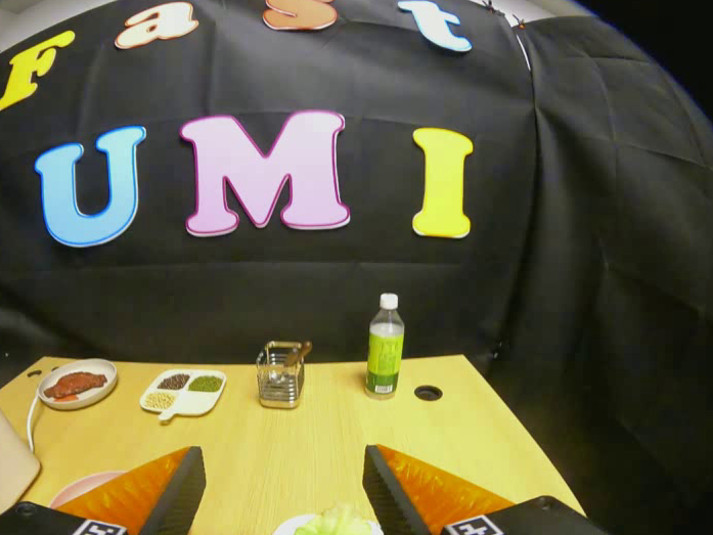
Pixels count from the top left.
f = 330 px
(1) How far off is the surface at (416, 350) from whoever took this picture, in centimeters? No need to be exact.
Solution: 89
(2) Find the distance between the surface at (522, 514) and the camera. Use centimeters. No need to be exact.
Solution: 6
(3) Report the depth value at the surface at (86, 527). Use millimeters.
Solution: 37
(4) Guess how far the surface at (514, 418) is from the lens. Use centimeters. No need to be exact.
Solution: 51
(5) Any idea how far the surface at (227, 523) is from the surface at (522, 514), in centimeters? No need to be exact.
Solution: 40
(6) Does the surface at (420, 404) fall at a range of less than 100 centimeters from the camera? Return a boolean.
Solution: true
